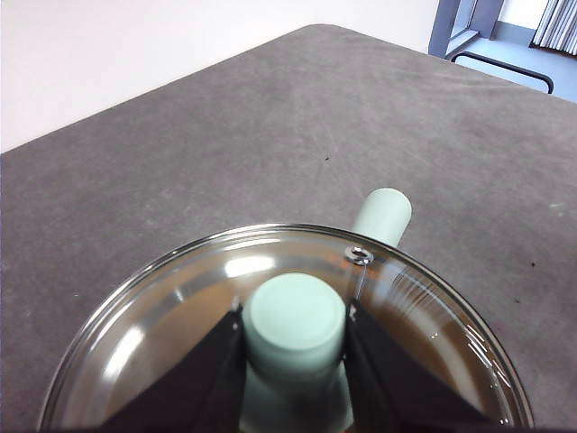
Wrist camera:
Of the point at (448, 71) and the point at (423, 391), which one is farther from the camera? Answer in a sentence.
Of the point at (423, 391) and the point at (448, 71), the camera is farther from the point at (448, 71).
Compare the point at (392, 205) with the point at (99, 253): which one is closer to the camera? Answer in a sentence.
Looking at the point at (392, 205) and the point at (99, 253), what sits nearer the lens is the point at (392, 205).
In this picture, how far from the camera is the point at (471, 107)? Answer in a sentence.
Looking through the camera, the point at (471, 107) is about 59 centimeters away.
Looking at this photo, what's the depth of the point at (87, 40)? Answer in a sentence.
Relative to the camera, the point at (87, 40) sits at a depth of 50 centimeters.
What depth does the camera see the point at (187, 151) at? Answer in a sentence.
The z-distance from the camera to the point at (187, 151) is 49 centimeters.
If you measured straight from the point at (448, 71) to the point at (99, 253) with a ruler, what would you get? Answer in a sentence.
In the real scene, the point at (448, 71) and the point at (99, 253) are separated by 59 centimeters, point to point.
